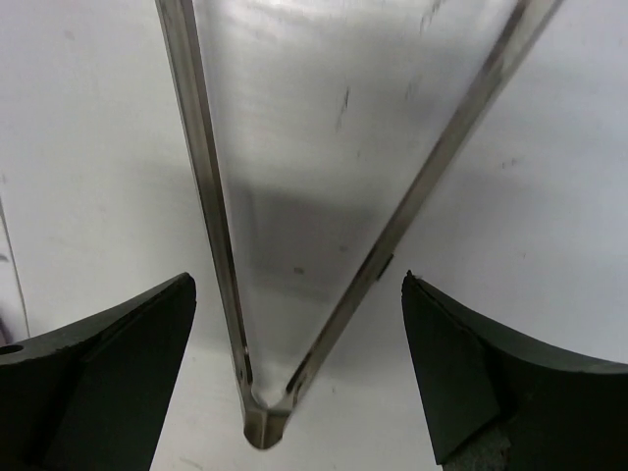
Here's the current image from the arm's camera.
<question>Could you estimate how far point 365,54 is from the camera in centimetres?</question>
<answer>Its depth is about 12.6 cm.</answer>
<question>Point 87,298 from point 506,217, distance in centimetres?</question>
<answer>roughly 19.0 cm</answer>
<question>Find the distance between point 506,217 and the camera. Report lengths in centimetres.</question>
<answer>14.9 cm, roughly.</answer>
